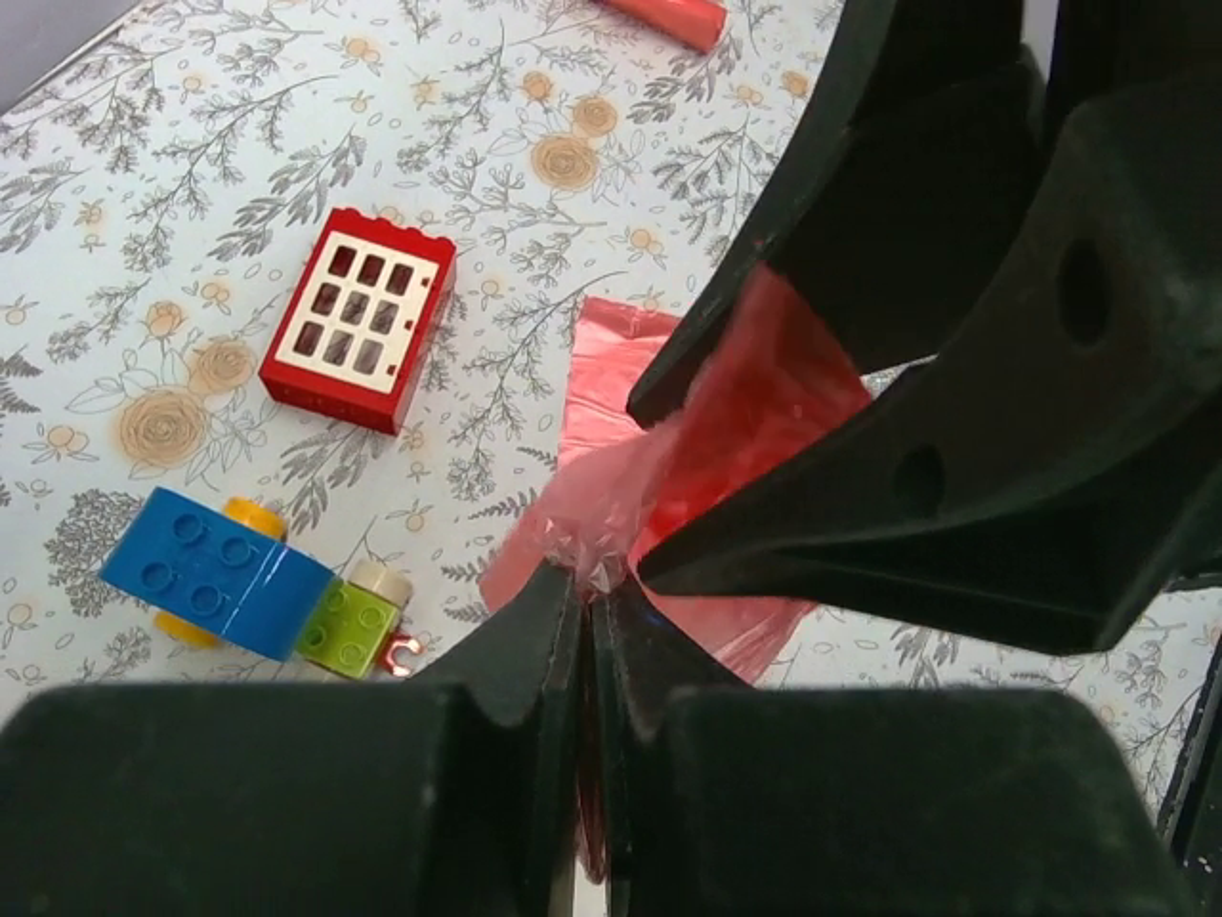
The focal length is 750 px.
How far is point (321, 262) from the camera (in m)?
0.357
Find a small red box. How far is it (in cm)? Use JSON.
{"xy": [354, 335], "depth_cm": 34.9}
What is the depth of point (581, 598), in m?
0.111
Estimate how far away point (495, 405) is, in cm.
38.7
